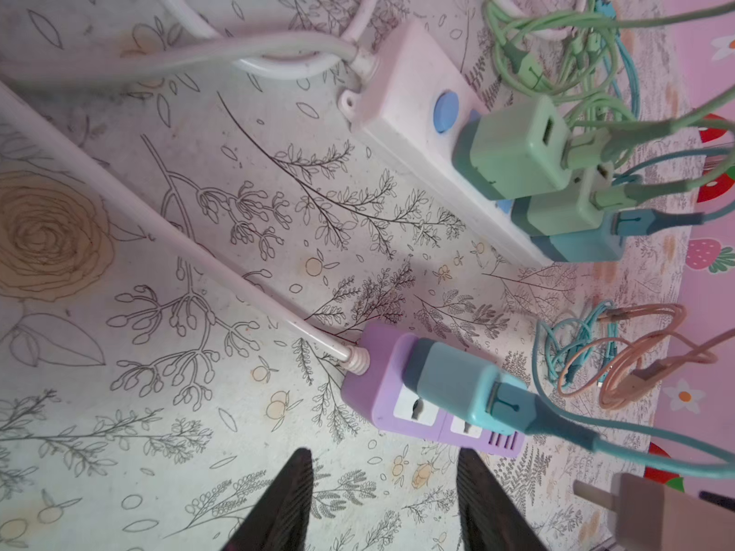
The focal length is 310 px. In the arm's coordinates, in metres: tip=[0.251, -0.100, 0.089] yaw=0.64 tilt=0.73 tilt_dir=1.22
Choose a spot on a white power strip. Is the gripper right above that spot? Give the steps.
White power strip: at (397, 81)
Where the gripper would land: (298, 381)
Offset right in the image ≈ 0.038 m
Offset up in the image ≈ 0.134 m
Image right, in the arm's axes = (cos(yaw), sin(yaw)) = (cos(0.64), sin(0.64)) = (0.802, 0.597)
Image up, in the arm's axes = (-sin(yaw), cos(yaw)) = (-0.597, 0.802)
Move = offset right × image right + offset up × image up = 0.038 × (0.802, 0.597) + 0.134 × (-0.597, 0.802) = (-0.050, 0.130) m
Target = tip + move = (0.251, -0.100) + (-0.050, 0.130) = (0.201, 0.030) m
Distance to move = √((-0.050)² + 0.130²) = 0.139 m
Lined up (within 0.02 m)? 0.139 ≥ 0.02, so no
